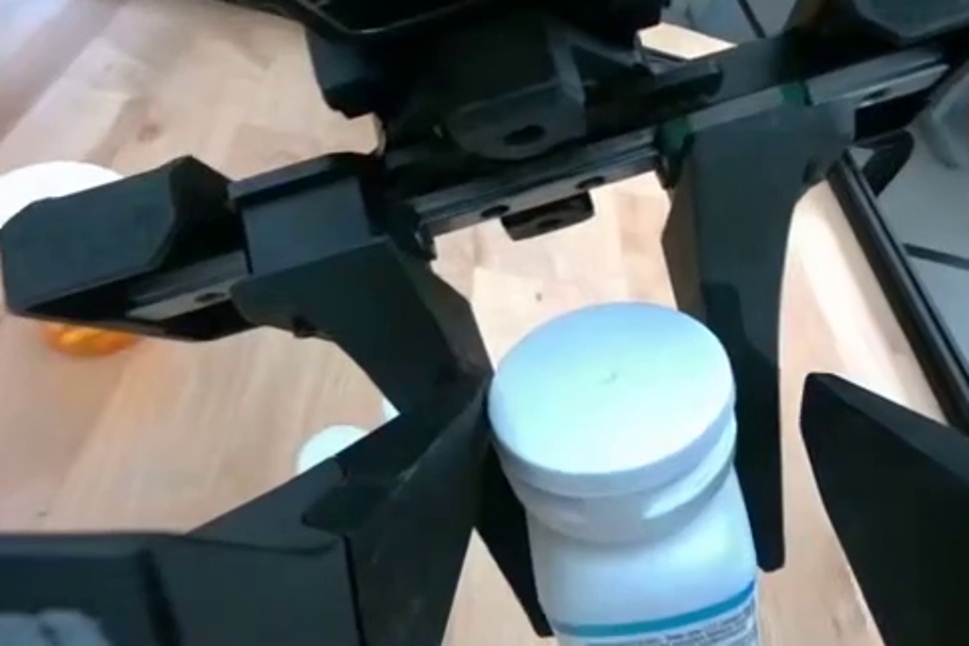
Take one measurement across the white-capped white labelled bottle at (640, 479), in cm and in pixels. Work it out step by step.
True size ≈ 3.3 cm
Opposite edges: (518, 495), (733, 468)
Apparent size = √((733 - 518)² + (495 - 468)²) = 217 px
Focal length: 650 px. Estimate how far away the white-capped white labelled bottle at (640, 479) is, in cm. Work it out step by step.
Distance from the camera = focal length · true size / apparent size = 650 · 3.3 / 217 = 9.9 cm
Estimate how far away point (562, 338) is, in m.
0.111
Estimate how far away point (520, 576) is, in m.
0.114
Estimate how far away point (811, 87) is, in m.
0.121
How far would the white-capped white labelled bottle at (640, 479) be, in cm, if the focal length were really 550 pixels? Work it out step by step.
Distance from the camera = focal length · true size / apparent size = 550 · 3.3 / 217 = 8.4 cm
